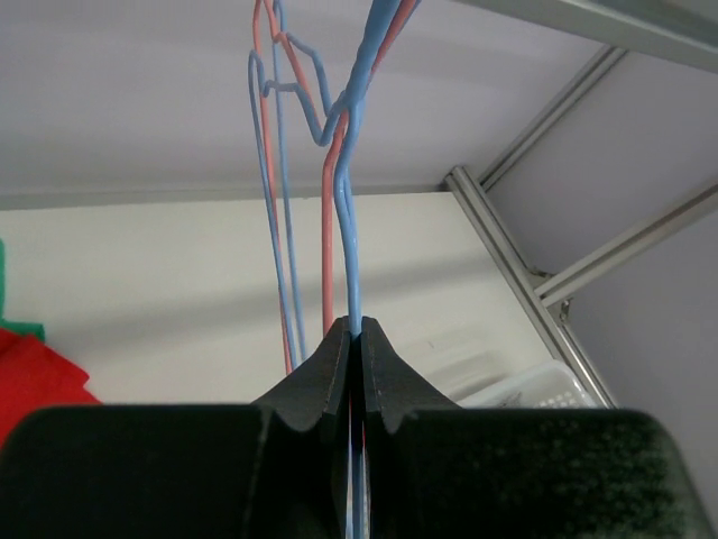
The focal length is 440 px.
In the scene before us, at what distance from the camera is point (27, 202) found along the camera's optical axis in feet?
1.73

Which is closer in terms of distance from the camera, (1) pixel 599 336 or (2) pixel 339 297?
(2) pixel 339 297

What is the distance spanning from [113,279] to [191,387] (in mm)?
162

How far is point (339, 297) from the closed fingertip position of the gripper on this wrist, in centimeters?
50.5

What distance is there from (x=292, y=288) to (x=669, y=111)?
641 mm

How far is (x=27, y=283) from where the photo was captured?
0.48m

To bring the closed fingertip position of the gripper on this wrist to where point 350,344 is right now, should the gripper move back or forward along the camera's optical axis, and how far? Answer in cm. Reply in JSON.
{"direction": "back", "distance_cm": 2.5}

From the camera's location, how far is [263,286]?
0.60 metres

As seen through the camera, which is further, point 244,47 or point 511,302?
point 511,302

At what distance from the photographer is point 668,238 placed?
0.62m

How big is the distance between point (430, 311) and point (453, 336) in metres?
0.06

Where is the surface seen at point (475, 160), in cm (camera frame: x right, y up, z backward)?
(23.4, 23.9, -90.4)

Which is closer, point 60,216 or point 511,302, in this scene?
point 60,216

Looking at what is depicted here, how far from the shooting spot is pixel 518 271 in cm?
82.3

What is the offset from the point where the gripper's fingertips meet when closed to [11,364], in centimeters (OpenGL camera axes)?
(-31.9, -6.3, -24.9)

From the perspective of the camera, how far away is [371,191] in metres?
0.83

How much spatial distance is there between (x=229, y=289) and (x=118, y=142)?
0.22 meters

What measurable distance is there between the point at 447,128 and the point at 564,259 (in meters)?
0.34

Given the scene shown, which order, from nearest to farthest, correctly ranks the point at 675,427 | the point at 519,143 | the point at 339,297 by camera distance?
the point at 339,297 → the point at 675,427 → the point at 519,143

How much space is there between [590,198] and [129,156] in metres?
0.75

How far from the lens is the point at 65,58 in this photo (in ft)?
1.38

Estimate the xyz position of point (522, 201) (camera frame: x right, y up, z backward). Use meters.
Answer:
(0.337, 0.156, -0.919)

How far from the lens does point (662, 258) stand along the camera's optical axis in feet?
2.26

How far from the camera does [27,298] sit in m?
0.47

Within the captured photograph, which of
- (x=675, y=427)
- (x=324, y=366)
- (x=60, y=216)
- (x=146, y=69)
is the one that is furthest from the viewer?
(x=675, y=427)

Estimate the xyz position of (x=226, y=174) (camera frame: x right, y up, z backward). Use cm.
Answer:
(-20.1, 15.0, -65.0)

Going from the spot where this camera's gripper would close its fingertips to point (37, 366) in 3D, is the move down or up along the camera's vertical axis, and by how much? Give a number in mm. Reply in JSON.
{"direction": "down", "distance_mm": 69}
